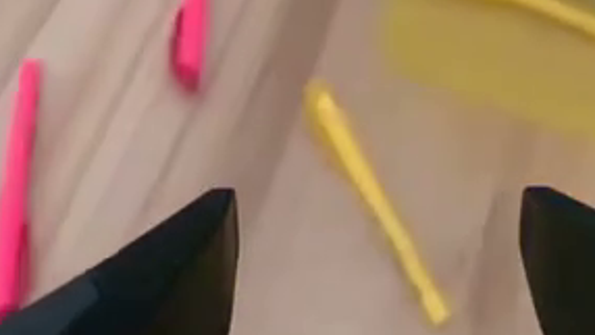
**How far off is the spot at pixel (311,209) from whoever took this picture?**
33.6 cm

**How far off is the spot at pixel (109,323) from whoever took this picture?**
6.5 cm

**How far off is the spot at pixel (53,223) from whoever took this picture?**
32.0 cm

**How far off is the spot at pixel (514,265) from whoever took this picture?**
33.6 cm

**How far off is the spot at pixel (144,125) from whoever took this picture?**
34.3 cm

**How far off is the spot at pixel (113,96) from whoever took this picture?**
34.7 cm

